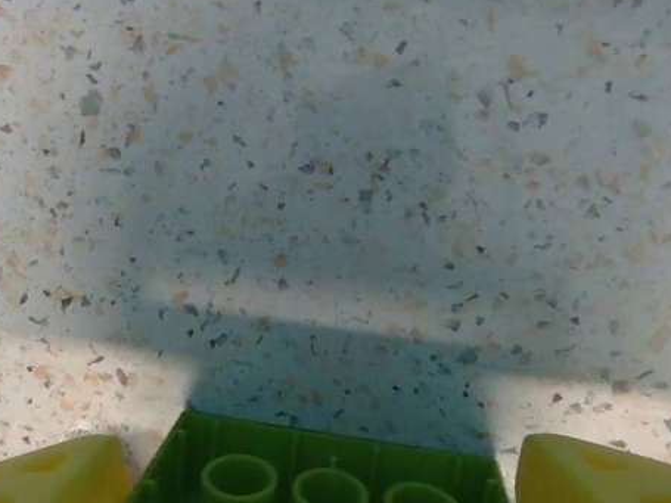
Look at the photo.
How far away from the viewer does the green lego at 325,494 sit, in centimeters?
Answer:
Roughly 9.6 cm.
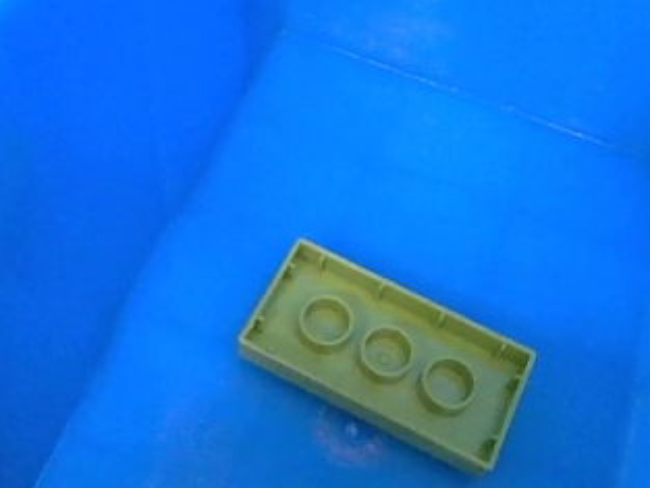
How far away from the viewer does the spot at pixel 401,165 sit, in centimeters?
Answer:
Roughly 23.1 cm.
